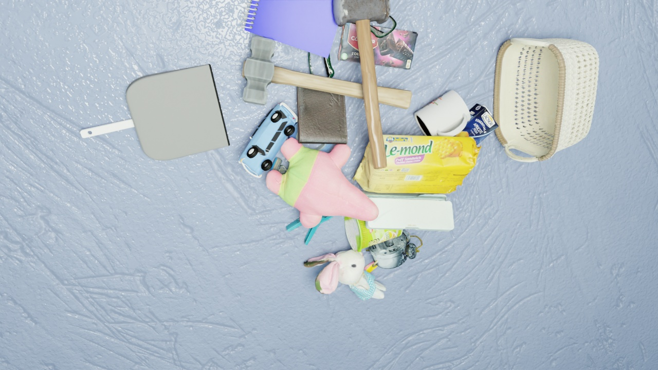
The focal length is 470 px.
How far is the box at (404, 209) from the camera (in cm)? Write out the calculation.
Edges: (366, 223), (454, 225)
True span ≈ 19.2 cm
Apparent span = √((454 - 366)² + (225 - 223)²) = 88 px
Depth = focal length × true span / apparent span = 470 × 19.2 / 88 = 102.5 cm
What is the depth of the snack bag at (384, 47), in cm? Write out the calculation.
Edges: (340, 41), (413, 51)
True span ≈ 14.7 cm
Apparent span = √((413 - 340)² + (51 - 41)²) = 74 px
Depth = focal length × true span / apparent span = 470 × 14.7 / 74 = 93.4 cm
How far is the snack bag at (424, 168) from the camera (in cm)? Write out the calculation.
Edges: (360, 163), (475, 166)
True span ≈ 23.7 cm
Apparent span = √((475 - 360)² + (166 - 163)²) = 115 px
Depth = focal length × true span / apparent span = 470 × 23.7 / 115 = 96.9 cm
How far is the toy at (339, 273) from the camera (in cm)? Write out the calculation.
Edges: (304, 262), (384, 297)
True span ≈ 19.8 cm
Apparent span = √((384 - 304)² + (297 - 262)²) = 87 px
Depth = focal length × true span / apparent span = 470 × 19.8 / 87 = 107.0 cm
